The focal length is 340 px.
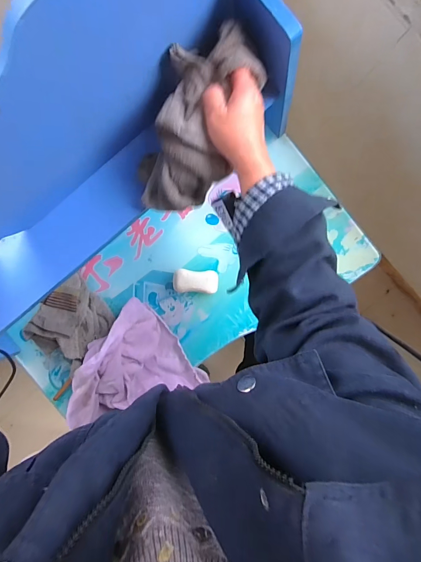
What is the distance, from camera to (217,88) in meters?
0.382

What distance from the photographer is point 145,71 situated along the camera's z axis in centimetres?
40.0

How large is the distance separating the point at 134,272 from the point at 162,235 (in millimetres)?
91

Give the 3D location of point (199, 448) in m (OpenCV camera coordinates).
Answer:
(-0.008, 0.114, 0.237)

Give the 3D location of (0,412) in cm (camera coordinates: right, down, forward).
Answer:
(-78.4, 48.9, 125.5)

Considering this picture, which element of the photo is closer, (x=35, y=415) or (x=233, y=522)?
(x=233, y=522)

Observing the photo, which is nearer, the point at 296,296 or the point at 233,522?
the point at 233,522

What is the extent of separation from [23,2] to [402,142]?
641mm

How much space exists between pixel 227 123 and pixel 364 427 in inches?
12.43

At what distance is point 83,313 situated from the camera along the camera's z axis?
635mm

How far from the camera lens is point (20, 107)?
32.7 centimetres

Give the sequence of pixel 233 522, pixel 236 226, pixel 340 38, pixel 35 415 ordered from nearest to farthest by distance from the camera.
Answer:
pixel 233 522 → pixel 236 226 → pixel 340 38 → pixel 35 415

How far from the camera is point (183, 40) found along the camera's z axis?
38.9cm

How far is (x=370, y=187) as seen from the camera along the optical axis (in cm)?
82.3

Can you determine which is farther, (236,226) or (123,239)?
(123,239)

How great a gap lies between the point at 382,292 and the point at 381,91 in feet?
2.526

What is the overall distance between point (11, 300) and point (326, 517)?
1.757 ft

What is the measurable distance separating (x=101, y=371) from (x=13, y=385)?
0.926 meters

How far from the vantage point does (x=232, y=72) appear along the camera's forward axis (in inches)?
14.88

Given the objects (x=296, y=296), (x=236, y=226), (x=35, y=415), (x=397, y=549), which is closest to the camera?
(x=397, y=549)

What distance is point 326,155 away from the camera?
84.9 cm

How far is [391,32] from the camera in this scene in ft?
1.508

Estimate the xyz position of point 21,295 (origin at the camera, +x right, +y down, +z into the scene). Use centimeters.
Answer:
(-30.8, 2.3, 54.0)
